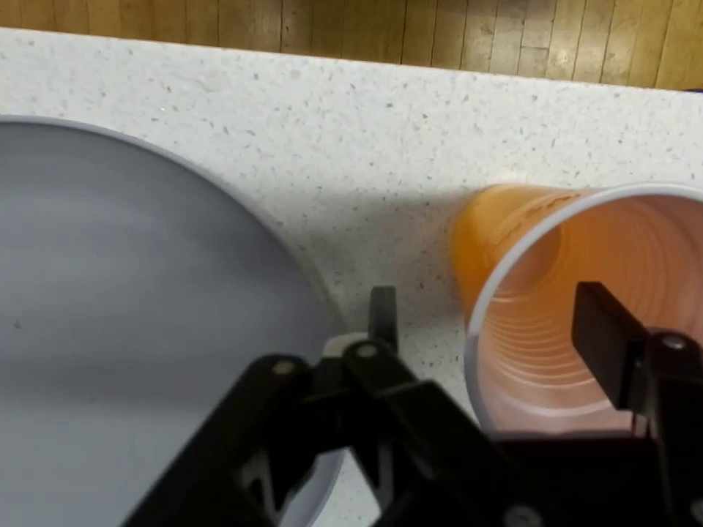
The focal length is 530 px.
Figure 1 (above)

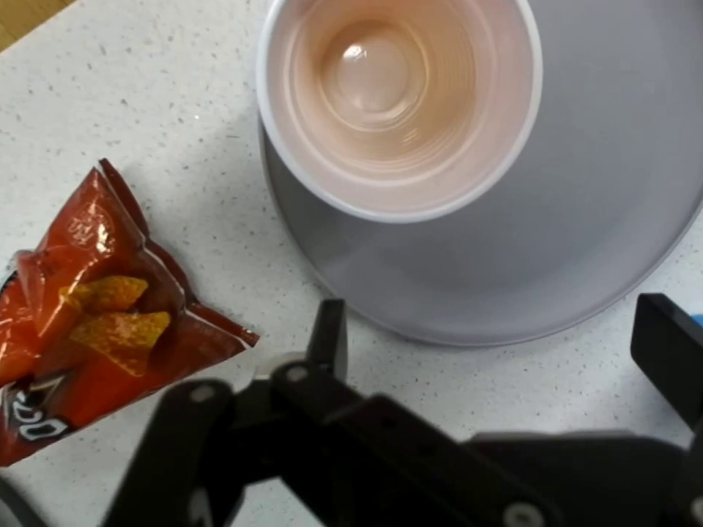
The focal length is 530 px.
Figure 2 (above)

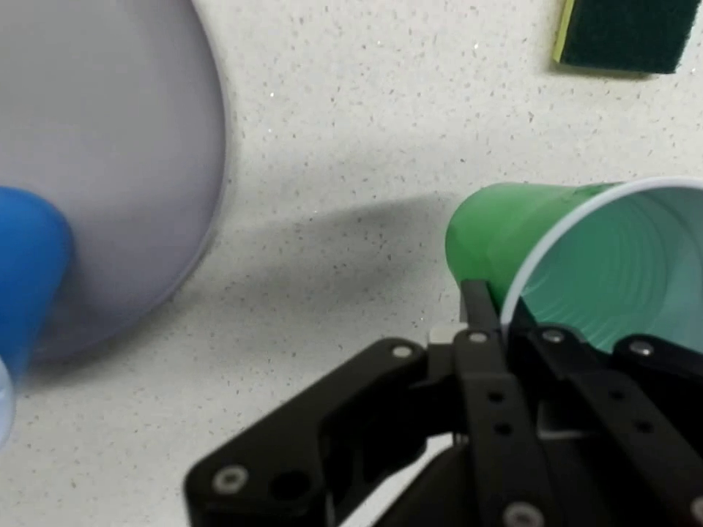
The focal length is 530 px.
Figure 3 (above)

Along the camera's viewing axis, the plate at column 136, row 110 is 26.9 cm out.
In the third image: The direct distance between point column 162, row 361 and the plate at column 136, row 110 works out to 15.0 cm.
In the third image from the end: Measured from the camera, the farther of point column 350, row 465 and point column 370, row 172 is point column 350, row 465.
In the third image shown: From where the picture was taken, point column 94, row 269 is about 29.8 cm away.
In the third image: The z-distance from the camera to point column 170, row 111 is 26.9 cm.
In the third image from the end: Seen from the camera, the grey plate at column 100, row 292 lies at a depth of 25.6 cm.
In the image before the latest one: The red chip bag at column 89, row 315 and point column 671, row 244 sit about 32.6 cm from each other.
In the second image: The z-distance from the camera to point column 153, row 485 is 8.4 cm.
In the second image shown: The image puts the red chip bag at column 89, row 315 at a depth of 26.4 cm.
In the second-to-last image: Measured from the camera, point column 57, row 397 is 27.5 cm away.
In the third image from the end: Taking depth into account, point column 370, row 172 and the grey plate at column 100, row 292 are 13.6 cm apart.
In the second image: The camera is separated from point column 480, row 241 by 32.0 cm.
